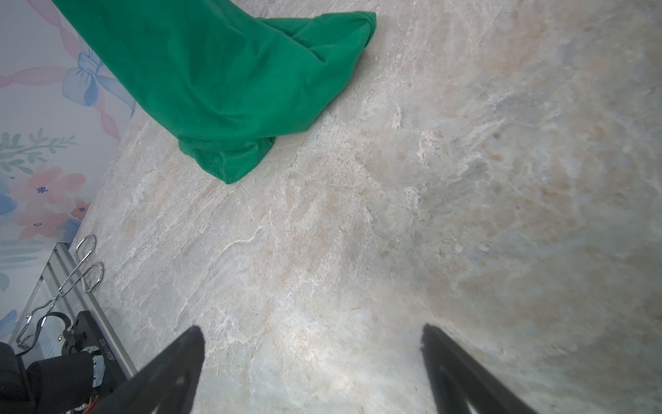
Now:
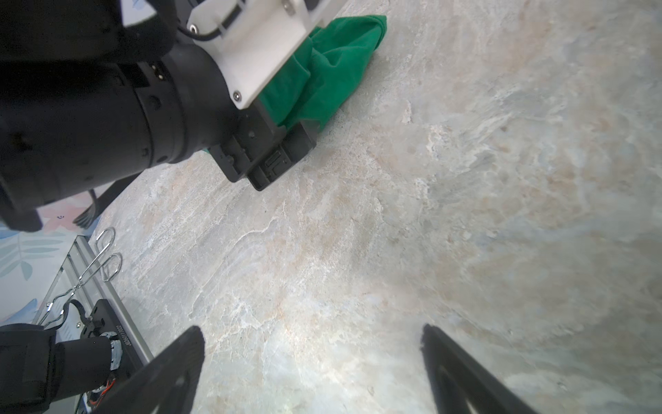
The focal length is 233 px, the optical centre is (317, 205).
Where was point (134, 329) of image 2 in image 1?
[117, 343]
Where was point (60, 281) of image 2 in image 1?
[40, 291]
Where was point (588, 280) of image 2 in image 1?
[582, 297]
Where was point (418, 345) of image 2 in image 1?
[409, 363]
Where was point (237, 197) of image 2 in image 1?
[221, 204]
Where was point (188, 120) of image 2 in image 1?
moved
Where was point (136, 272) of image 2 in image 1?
[118, 282]
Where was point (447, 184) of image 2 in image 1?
[438, 194]
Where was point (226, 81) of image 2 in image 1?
moved
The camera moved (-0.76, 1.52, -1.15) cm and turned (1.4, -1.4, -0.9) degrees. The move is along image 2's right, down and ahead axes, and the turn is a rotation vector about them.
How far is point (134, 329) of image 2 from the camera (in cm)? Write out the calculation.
Match in image 1: (117, 343)
Lens distortion: small, but non-square pixels can throw off triangulation
Depth ≈ 34.0 cm
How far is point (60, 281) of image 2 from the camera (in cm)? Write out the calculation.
Match in image 1: (40, 291)
Lens distortion: small
Corrected for the turn = (40, 291) rotated by (-1.4, 1.4, 0.9) degrees = (50, 291)
Parallax in x = 50 - 60 = -10 px
Pixels from centre = 50 - 317 = -267 px
Depth = (focal length * move right - pixels from centre * move ahead) / parallax = (233 * (-0.76) - (-267) * (-1.15)) / (-10) = (-177.08 - 307.05) / (-10) = -484.13 / (-10) = 48.4 cm
